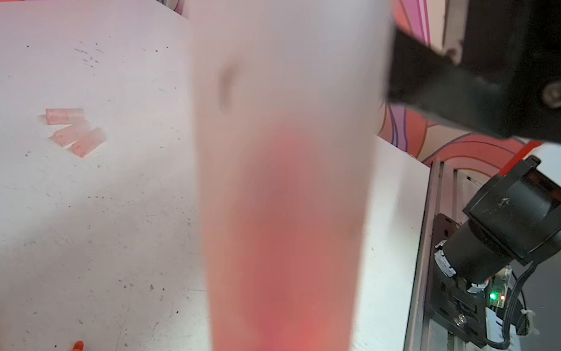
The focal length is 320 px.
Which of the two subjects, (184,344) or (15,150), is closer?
(184,344)

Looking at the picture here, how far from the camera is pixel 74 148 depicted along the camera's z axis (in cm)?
33.9

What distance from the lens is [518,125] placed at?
9.2 cm

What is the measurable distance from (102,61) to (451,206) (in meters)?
0.592

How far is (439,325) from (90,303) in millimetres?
343

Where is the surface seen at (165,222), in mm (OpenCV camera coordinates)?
(-114, 44, 313)

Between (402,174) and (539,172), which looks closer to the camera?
(539,172)

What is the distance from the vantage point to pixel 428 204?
52.8 centimetres

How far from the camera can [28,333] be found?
20.6cm

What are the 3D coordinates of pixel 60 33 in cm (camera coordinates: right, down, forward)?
(-33.5, -20.0, 49.8)

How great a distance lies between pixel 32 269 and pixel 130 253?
6.9 cm

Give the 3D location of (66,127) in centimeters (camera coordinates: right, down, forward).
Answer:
(-23.4, -4.8, 35.1)

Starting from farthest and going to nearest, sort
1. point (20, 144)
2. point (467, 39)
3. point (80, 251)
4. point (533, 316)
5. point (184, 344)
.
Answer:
point (533, 316)
point (20, 144)
point (80, 251)
point (184, 344)
point (467, 39)

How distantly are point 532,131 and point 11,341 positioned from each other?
290 mm

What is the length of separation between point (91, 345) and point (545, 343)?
48.8 cm

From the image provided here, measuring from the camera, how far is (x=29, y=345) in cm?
20.1

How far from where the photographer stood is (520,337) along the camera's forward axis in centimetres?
37.4

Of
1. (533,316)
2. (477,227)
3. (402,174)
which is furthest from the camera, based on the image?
(402,174)

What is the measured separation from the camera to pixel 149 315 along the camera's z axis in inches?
9.58

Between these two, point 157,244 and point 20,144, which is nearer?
point 157,244

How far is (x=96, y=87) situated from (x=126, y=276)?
0.924 feet

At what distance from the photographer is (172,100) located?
1.559 feet

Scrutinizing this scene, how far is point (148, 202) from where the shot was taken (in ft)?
1.061
